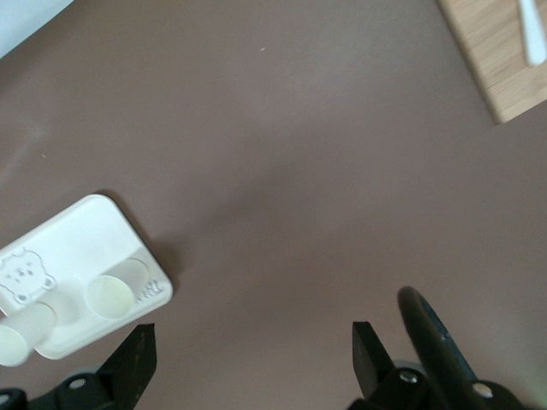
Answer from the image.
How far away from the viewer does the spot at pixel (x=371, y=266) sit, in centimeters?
Approximately 54.5 centimeters.
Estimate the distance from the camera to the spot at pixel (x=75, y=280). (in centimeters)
Around 59.0 centimeters.
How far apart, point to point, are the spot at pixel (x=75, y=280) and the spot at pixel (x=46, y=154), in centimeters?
Close to 22.5 centimeters.
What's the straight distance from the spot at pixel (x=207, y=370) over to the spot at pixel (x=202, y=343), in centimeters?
Just about 6.0 centimeters.
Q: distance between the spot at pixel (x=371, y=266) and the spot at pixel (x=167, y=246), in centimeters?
Around 34.0 centimeters.
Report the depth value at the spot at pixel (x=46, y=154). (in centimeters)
Its depth is about 53.0 centimeters.
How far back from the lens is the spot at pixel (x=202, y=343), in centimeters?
That's 61.0 centimeters.
